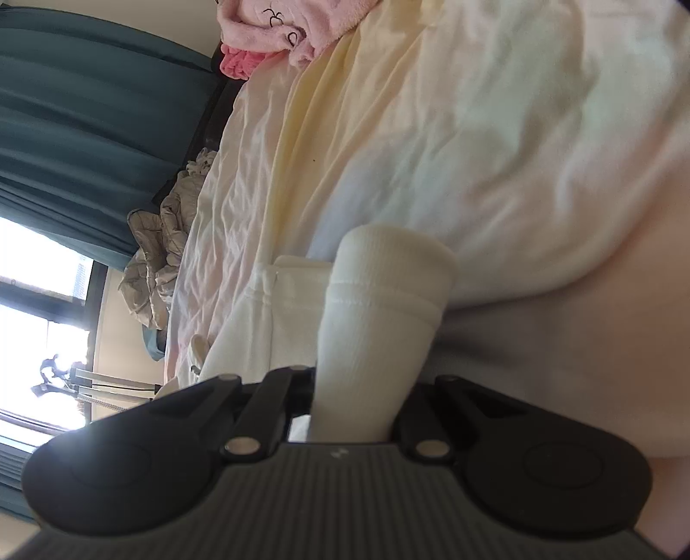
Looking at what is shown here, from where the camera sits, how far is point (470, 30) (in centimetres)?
14.8

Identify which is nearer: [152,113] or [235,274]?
[235,274]

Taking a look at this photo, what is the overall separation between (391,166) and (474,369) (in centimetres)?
13.4

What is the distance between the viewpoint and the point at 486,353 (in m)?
0.12

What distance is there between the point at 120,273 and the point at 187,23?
133.4 cm

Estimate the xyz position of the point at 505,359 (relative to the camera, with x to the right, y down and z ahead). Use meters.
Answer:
(0.064, 0.031, 0.108)

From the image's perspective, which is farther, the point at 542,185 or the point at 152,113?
the point at 152,113

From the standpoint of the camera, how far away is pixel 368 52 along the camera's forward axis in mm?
239

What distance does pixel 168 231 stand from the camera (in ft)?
3.40

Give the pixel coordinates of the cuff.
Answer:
(384, 302)

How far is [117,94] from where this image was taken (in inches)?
45.69

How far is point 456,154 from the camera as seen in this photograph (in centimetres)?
15.2

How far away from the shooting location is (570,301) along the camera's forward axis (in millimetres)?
93

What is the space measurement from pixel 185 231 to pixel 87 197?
701 millimetres

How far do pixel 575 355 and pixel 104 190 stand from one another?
1719 millimetres

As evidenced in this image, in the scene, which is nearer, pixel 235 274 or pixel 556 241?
pixel 556 241

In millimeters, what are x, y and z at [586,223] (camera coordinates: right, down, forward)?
(91, -20, 91)

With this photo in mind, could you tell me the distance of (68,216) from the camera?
1.10 metres
